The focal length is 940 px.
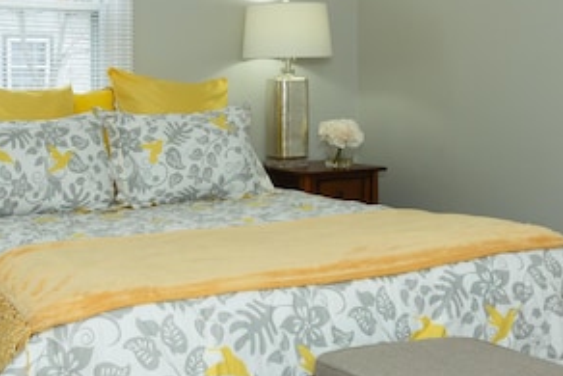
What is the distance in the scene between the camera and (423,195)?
4713 millimetres

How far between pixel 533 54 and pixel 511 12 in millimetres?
226

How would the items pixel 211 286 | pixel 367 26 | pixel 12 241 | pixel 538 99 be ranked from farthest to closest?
1. pixel 367 26
2. pixel 538 99
3. pixel 12 241
4. pixel 211 286

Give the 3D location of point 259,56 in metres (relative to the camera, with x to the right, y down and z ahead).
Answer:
(-0.11, -0.63, 4.47)

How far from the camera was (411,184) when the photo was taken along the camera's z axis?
4784 millimetres

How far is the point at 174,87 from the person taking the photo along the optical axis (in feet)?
13.5

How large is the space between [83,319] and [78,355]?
0.08m

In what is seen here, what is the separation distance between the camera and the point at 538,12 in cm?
402

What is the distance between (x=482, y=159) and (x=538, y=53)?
572 mm

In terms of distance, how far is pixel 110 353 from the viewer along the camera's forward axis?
79.2 inches

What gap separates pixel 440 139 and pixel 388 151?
0.40 m

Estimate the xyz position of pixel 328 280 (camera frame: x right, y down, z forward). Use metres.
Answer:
(0.11, 0.22, 2.34)

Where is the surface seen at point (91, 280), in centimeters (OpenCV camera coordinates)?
(-44, 21, 216)

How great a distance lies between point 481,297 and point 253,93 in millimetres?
2400

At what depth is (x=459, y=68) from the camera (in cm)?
445

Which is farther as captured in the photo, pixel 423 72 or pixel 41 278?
pixel 423 72

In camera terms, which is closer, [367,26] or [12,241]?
[12,241]

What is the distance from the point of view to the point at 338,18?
5.01 m

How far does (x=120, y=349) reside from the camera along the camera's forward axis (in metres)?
2.02

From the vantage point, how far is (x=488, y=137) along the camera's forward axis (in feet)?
14.2

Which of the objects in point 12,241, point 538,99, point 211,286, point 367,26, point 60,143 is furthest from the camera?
point 367,26

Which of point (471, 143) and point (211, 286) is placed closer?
point (211, 286)

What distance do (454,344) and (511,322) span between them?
39 cm
